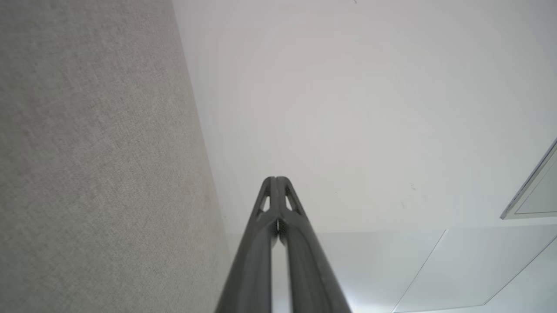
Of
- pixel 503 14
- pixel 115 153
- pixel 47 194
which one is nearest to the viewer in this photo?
pixel 47 194

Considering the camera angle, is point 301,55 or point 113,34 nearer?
point 113,34

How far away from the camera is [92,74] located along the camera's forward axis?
6.61 inches

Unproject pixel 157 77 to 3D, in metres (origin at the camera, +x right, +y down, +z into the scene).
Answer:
(-0.146, -0.087, 0.261)

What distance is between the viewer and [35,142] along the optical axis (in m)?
0.126

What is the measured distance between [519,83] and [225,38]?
653 mm

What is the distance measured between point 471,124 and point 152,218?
2.180ft

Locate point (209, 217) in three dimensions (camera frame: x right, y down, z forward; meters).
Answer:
(-0.135, 0.138, 0.432)

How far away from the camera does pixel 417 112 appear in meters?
0.488

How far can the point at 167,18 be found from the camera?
298 millimetres

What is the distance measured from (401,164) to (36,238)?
0.637m

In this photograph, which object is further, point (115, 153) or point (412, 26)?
point (412, 26)

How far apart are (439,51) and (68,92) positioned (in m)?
0.577

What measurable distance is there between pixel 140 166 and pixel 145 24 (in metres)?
0.161

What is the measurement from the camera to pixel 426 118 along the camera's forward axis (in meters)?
0.492

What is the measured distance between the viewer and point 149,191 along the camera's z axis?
0.765 ft

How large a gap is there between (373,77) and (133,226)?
49.2 centimetres

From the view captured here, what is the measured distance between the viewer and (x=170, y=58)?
299mm

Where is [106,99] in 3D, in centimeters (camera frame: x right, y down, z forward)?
(-14.7, -4.2, 18.2)

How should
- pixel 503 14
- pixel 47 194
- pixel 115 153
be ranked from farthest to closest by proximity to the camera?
pixel 503 14 > pixel 115 153 > pixel 47 194

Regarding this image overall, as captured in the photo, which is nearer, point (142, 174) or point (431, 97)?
point (142, 174)

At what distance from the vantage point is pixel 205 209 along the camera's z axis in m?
0.405

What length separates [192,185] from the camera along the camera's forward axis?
1.153 ft
